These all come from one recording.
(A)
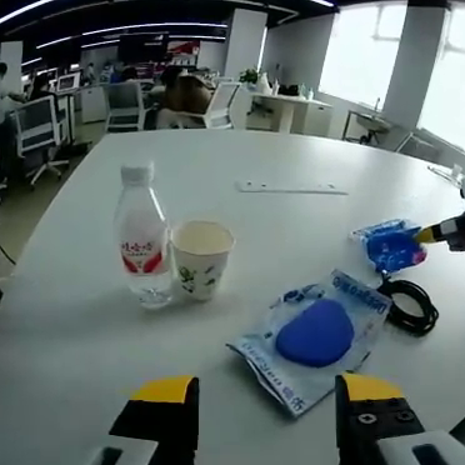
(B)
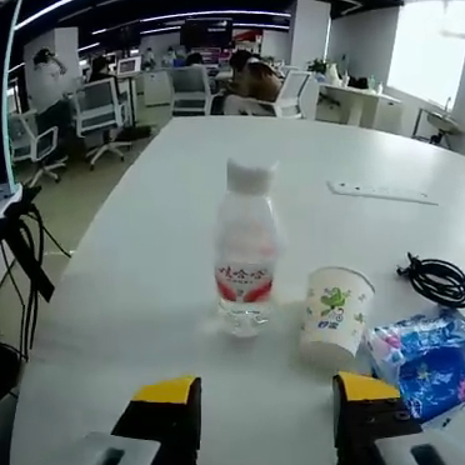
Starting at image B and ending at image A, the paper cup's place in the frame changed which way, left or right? Left
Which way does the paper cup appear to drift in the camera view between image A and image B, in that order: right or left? Right
